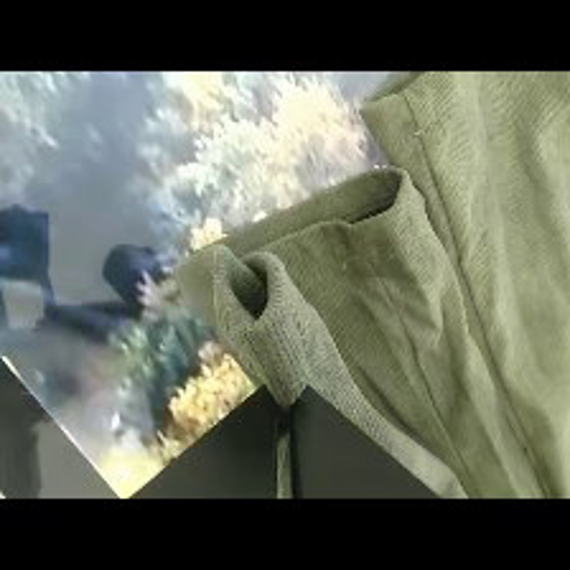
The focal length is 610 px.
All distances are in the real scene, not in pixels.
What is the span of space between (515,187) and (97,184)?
0.204 m

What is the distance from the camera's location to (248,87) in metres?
0.268

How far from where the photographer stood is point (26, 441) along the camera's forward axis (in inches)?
9.65

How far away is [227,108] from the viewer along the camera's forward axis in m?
0.265

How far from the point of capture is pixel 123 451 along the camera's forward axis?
257 millimetres

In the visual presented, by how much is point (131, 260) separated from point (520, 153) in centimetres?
20.0

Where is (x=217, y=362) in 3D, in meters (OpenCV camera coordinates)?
(-0.021, 0.030, 0.269)

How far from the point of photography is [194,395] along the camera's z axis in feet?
0.875

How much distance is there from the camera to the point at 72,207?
244mm

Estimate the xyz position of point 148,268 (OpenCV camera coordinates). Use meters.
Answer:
(-0.049, -0.011, 0.257)

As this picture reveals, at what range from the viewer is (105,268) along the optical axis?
0.250 metres

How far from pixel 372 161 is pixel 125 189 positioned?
0.387 feet

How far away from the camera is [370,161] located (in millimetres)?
292

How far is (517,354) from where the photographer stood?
305 millimetres

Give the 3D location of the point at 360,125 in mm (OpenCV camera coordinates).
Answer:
(45, -80, 289)

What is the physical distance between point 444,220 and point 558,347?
0.315ft

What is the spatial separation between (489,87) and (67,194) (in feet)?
0.678

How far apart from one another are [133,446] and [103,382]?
3.1cm
